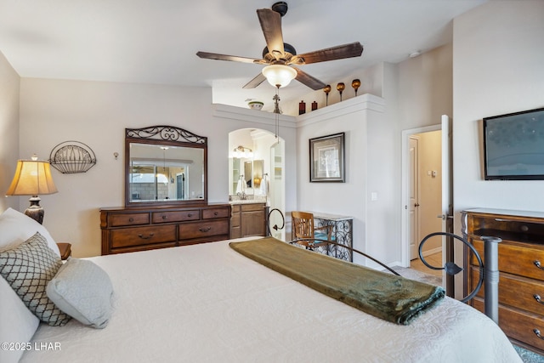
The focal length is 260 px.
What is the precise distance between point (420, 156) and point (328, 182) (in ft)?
5.61

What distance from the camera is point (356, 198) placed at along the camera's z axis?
3914mm

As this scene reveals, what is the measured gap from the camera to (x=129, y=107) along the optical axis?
363 cm

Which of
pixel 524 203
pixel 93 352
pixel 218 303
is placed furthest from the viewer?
pixel 524 203

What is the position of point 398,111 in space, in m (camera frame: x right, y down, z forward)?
(1.97, -1.09, 4.05)

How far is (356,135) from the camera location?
392cm

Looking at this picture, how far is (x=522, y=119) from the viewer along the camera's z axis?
88.8 inches

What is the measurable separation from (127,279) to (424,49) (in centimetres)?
416

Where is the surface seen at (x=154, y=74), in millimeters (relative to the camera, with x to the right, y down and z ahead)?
(-1574, -1432, 3475)

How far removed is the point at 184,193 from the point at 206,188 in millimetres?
344

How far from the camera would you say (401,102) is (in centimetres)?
400

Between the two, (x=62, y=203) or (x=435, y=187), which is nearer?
(x=62, y=203)

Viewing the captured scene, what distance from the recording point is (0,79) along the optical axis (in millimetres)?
2557

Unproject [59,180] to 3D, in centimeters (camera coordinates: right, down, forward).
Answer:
(-267, -1, 326)

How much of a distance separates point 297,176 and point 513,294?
3.53 meters

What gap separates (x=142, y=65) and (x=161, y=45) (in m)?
0.54

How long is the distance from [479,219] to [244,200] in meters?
4.42

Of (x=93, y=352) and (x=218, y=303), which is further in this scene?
(x=218, y=303)

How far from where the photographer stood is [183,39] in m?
2.75

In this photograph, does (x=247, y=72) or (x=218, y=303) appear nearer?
(x=218, y=303)

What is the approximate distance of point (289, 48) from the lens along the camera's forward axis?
233 centimetres

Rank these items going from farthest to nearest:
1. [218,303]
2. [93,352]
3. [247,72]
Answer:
[247,72] > [218,303] > [93,352]

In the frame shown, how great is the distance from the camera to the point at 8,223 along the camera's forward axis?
1323 mm
